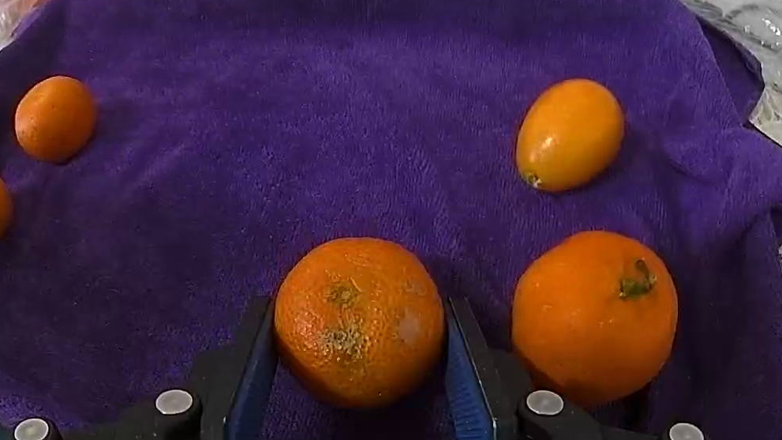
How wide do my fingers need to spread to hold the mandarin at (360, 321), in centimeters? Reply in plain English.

To grasp the mandarin at (360, 321), the gripper must open about 3.8 cm.

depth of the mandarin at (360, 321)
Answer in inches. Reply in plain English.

From the viewpoint of this photo, the mandarin at (360, 321) is 3.9 in away.

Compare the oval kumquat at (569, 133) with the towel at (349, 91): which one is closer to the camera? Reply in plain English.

The nearer to the camera, of the oval kumquat at (569, 133) and the towel at (349, 91), is the oval kumquat.

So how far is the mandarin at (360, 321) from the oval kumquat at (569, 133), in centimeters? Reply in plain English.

From the mandarin at (360, 321) to the oval kumquat at (569, 133) it is 8.5 cm.

